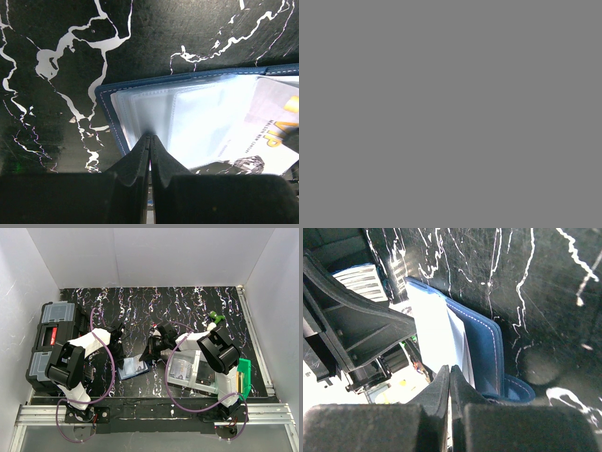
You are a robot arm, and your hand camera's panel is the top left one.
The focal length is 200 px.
[request] Estimate the left/right move needed to align the gripper with the white credit card near (275, 112). (in mm) Answer in JSON. Positive means right.
[reply] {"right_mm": 81}
[request] What is the distance between the camera and the white credit card near (275, 112), in mm? Answer in JSON.
[reply] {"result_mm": 128}
